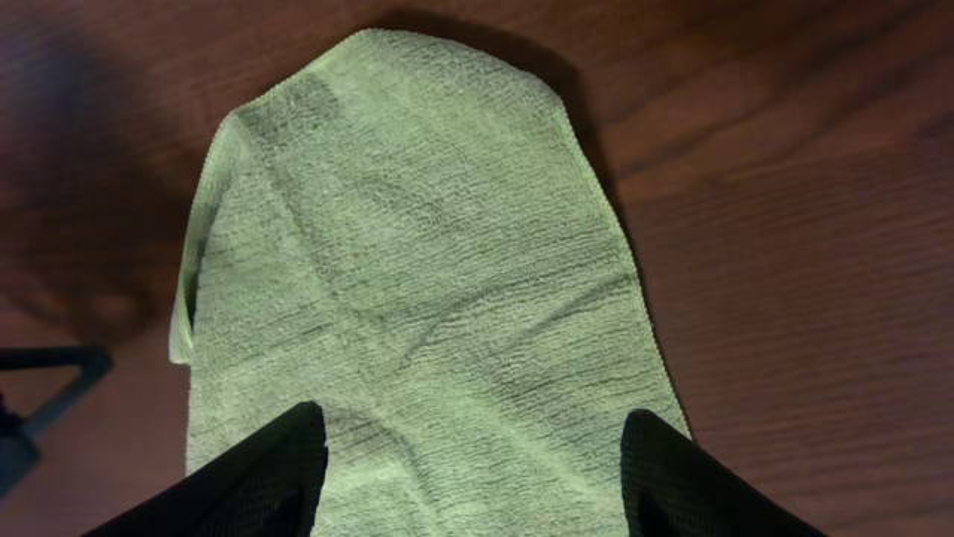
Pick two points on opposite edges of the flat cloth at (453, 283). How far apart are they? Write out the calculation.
Real size ~ 23.7 cm
Edge pixels: (179, 283), (640, 283)
Size in pixels = 640 - 179 = 461 px
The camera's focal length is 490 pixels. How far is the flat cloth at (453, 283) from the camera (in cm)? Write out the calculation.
Depth = focal length * real size / size in pixels = 490 * 23.7 / 461 = 25.2 cm
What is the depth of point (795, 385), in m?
0.211
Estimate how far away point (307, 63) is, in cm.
23.9
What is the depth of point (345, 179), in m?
0.245
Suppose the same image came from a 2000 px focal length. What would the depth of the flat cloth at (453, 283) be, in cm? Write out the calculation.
Depth = focal length * real size / size in pixels = 2000 * 23.7 / 461 = 102.8 cm
